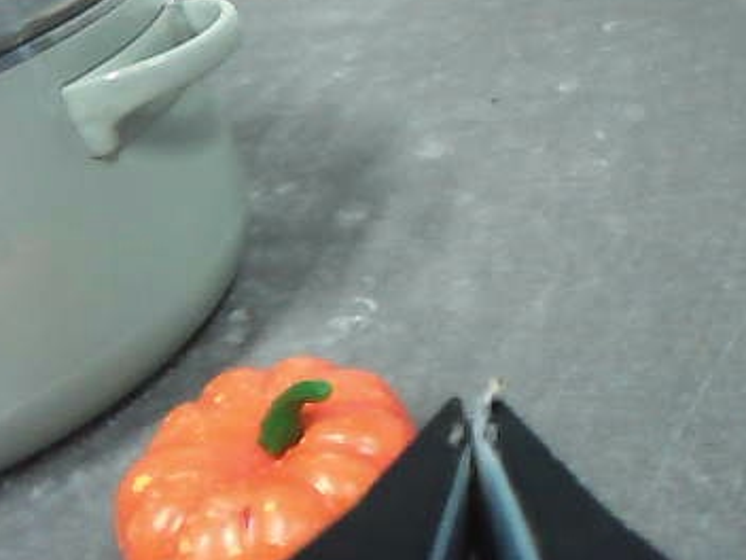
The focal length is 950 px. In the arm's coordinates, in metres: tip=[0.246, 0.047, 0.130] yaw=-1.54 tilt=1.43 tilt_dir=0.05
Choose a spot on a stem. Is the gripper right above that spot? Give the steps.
Stem: at (280, 429)
Where the gripper would land: below the image
Offset right in the image ≈ -0.059 m
Offset up in the image ≈ 0.082 m
Image right, in the arm's axes = (cos(yaw), sin(yaw)) = (cos(-1.54), sin(-1.54)) = (0.031, -1.000)
Image up, in the arm's axes = (-sin(yaw), cos(yaw)) = (1.000, 0.031)
Move = offset right · image right + offset up · image up = -0.059 · (0.031, -1.000) + 0.082 · (1.000, 0.031) = (0.080, 0.062) m
Goal = tip + move = (0.246, 0.047) + (0.080, 0.062) = (0.326, 0.109) m
Distance to move = √(0.080² + 0.062²) = 0.101 m
Lined up (within 0.02 m)? 0.101 ≥ 0.02, so no
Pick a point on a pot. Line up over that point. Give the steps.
Pot: at (18, 185)
Where the gripper would land: below the image
Offset right in the image ≈ -0.137 m
Offset up in the image ≈ 0.147 m
Image right, in the arm's axes = (cos(yaw), sin(yaw)) = (cos(-1.54), sin(-1.54)) = (0.031, -1.000)
Image up, in the arm's axes = (-sin(yaw), cos(yaw)) = (1.000, 0.031)
Move = offset right · image right + offset up · image up = -0.137 · (0.031, -1.000) + 0.147 · (1.000, 0.031) = (0.143, 0.142) m
Goal = tip + move = (0.246, 0.047) + (0.143, 0.142) = (0.389, 0.189) m
Distance to move = √(0.143² + 0.142²) = 0.202 m
Lined up to begin with (within 0.02 m)? 0.202 ≥ 0.02, so no
